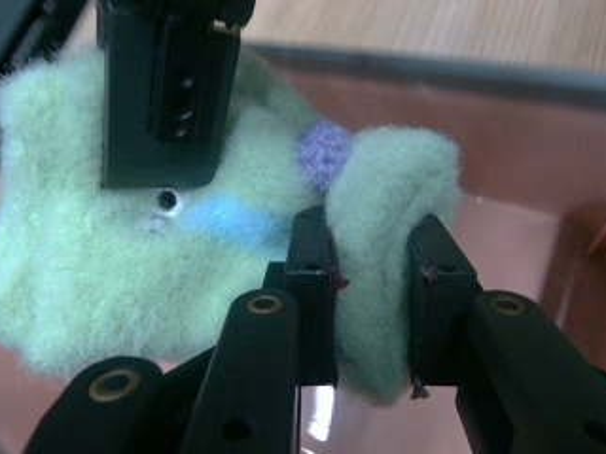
(1) Say which is nearer to the lens: the pink bin at (529, 133) or the surface at (267, 133).
Solution: the surface at (267, 133)
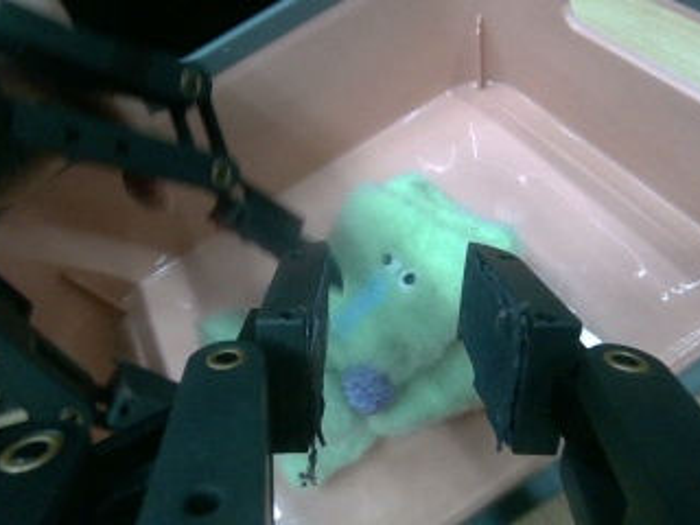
(2) Say which is nearer to the lens: the bin at (642, 165) or the green glove at (401, 296).
Solution: the green glove
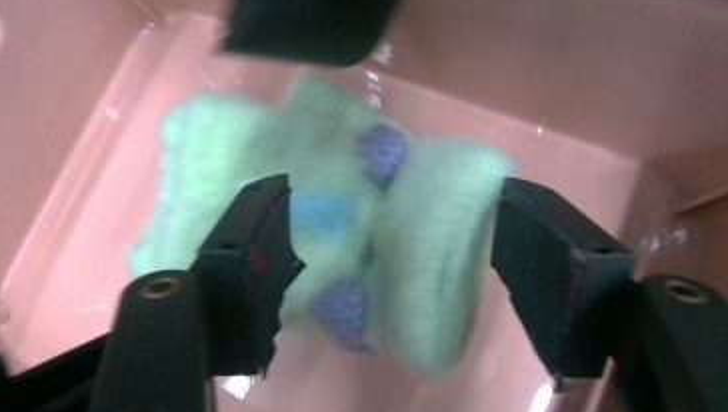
(3) Say which is nearer to the lens: the surface at (251, 197) or the pink bin at (571, 85).
Solution: the surface at (251, 197)
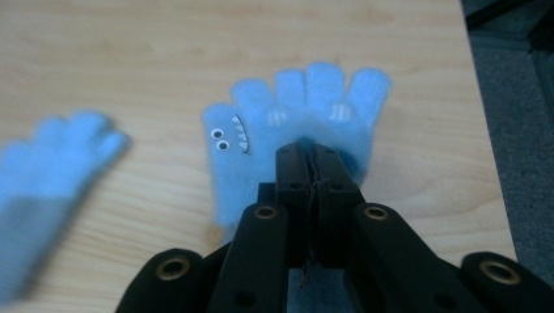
(4) Say which is nearer to the lens: the surface at (42, 16) or the surface at (440, 244).
Solution: the surface at (440, 244)
